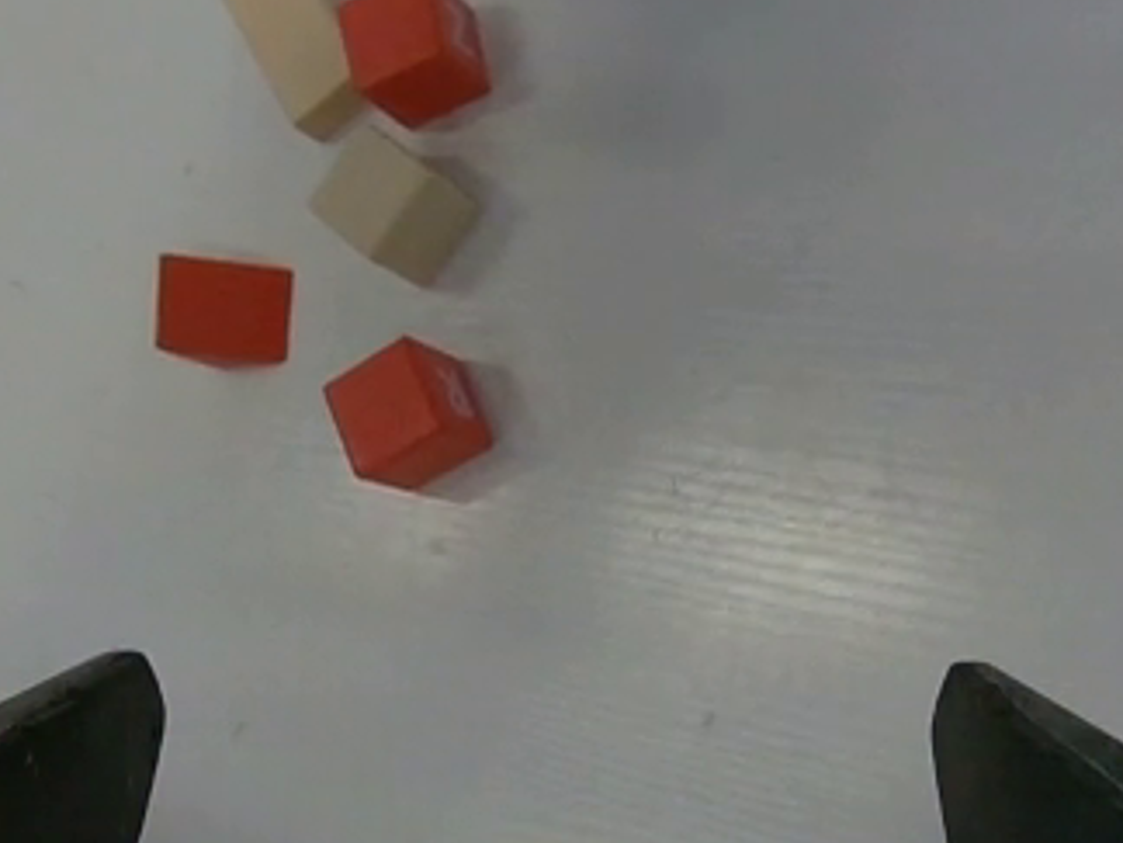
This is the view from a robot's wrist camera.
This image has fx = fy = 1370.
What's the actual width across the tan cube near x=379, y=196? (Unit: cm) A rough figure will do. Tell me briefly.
About 3 cm.
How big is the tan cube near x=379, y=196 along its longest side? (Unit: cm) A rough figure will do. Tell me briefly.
4 cm or so.
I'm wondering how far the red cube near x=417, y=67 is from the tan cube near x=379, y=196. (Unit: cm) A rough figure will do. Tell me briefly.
Roughly 4 cm in a straight line.
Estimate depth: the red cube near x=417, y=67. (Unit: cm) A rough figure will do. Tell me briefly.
37 cm.
